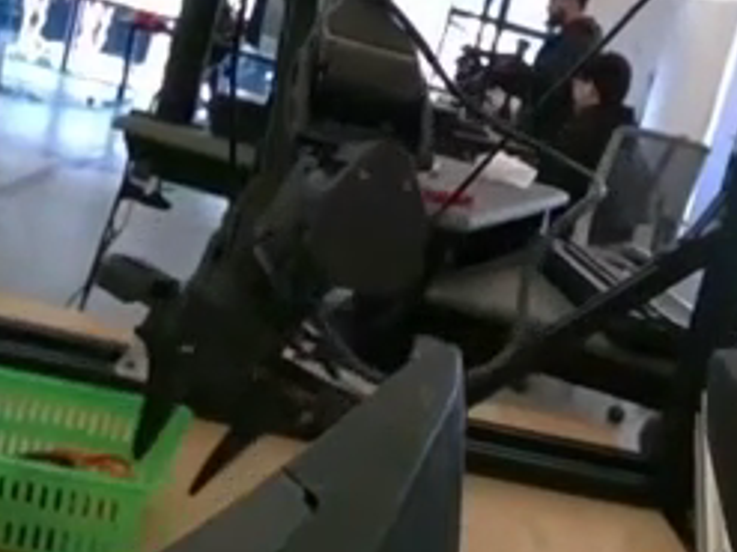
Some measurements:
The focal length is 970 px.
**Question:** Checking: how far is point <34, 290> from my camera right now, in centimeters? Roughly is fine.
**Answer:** ~339 cm

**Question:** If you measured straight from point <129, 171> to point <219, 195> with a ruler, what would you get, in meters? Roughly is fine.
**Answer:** ~0.15 m

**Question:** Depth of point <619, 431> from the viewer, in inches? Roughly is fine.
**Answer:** ~35 in

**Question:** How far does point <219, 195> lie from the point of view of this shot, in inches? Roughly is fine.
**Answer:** ~46 in

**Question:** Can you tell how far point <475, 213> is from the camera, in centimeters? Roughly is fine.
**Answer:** ~108 cm

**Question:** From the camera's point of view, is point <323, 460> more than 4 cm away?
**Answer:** yes

